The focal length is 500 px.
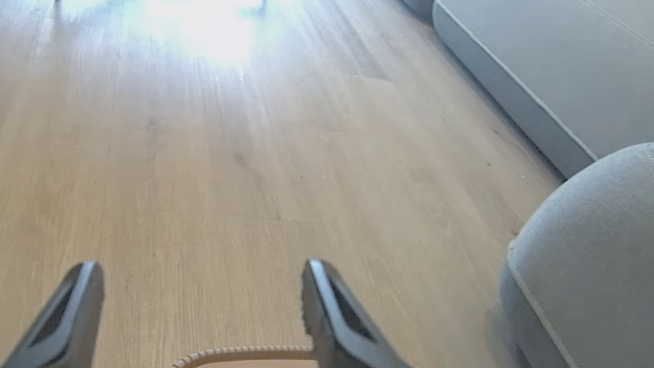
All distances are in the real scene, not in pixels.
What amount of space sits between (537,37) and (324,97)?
537 mm

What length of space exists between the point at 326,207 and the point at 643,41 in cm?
72.2

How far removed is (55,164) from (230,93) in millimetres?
446

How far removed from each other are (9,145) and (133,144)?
0.676 ft

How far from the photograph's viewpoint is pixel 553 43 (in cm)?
129.8

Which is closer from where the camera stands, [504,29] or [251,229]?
[251,229]

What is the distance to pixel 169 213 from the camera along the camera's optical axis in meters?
0.759

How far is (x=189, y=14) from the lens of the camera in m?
1.343

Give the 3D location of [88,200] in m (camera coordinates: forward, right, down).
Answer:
(0.718, -0.362, 0.023)

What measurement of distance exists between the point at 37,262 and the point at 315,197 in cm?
48.2

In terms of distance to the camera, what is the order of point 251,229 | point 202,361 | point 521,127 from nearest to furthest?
point 202,361
point 251,229
point 521,127

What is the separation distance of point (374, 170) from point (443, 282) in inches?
11.07

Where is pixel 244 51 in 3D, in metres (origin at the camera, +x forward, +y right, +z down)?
(1.272, -0.209, -0.333)

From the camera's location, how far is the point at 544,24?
133.3 centimetres

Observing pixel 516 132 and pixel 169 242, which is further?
pixel 516 132

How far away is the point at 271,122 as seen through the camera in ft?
3.484

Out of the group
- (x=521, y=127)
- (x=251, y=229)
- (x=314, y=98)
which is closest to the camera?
(x=251, y=229)

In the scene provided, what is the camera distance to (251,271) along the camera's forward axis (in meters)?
0.731

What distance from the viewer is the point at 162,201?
0.772 metres

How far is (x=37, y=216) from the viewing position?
65.8 cm

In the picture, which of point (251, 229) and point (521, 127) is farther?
point (521, 127)

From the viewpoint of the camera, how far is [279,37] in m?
1.412

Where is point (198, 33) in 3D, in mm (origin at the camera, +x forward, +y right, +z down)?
(1274, -328, -388)
